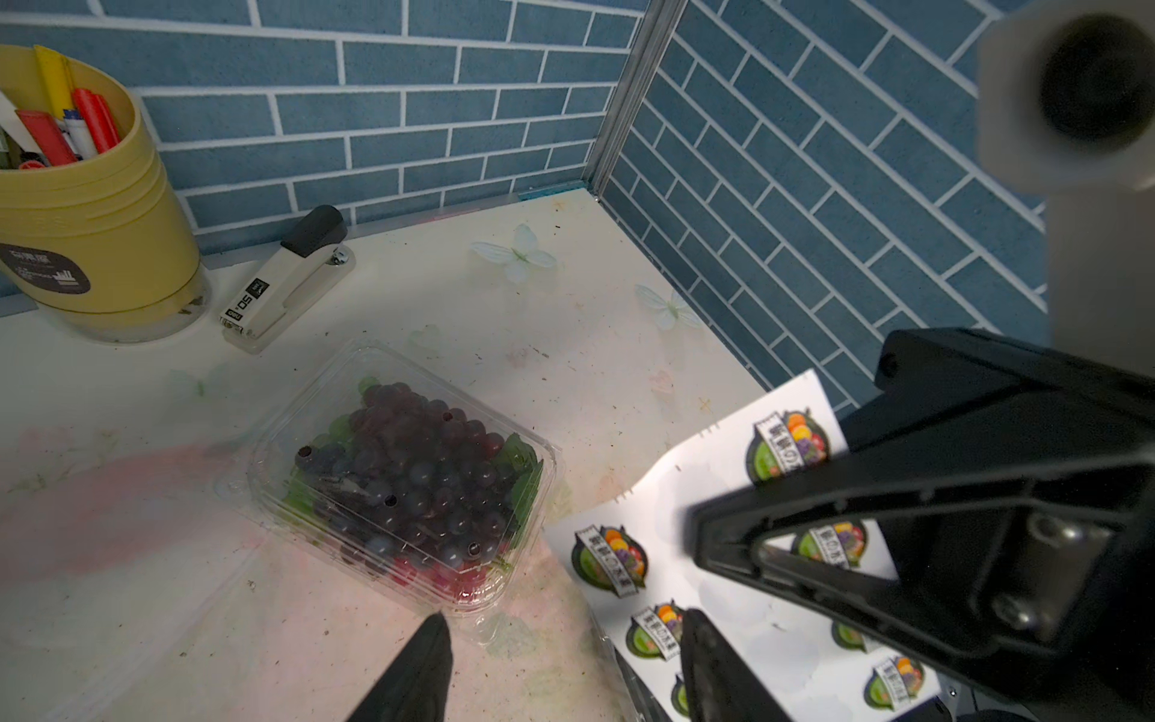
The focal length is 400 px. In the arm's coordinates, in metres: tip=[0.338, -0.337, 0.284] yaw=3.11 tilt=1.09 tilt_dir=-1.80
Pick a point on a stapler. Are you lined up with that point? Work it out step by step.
Stapler: at (310, 262)
Spot straight below the gripper: (438, 659)
Gap right in the picture ≈ -0.172 m
Gap up in the picture ≈ 0.298 m
Picture right, in the arm's axes = (cos(yaw), sin(yaw)) = (cos(3.11), sin(3.11)) = (-1.000, 0.032)
Picture up, in the arm's axes = (-sin(yaw), cos(yaw)) = (-0.032, -1.000)
Move = gap right × picture right + gap up × picture up = -0.172 × (-1.000, 0.032) + 0.298 × (-0.032, -1.000) = (0.162, -0.304) m
Goal = tip + move = (0.338, -0.337) + (0.162, -0.304) = (0.500, -0.641) m
Distance to move = √(0.162² + (-0.304)²) = 0.344 m
Lined up (within 0.02 m)? 0.344 ≥ 0.02, so no
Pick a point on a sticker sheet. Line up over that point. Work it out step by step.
Sticker sheet: at (832, 675)
Spot straight below the gripper: (438, 659)
Gap right in the picture ≈ 0.083 m
Gap up in the picture ≈ -0.010 m
Picture right, in the arm's axes = (cos(yaw), sin(yaw)) = (cos(3.11), sin(3.11)) = (-1.000, 0.032)
Picture up, in the arm's axes = (-sin(yaw), cos(yaw)) = (-0.032, -1.000)
Move = gap right × picture right + gap up × picture up = 0.083 × (-1.000, 0.032) + (-0.010) × (-0.032, -1.000) = (-0.083, 0.013) m
Goal = tip + move = (0.338, -0.337) + (-0.083, 0.013) = (0.255, -0.324) m
Distance to move = √((-0.083)² + 0.013²) = 0.084 m
Lined up before the move (within 0.02 m)? 0.084 ≥ 0.02, so no
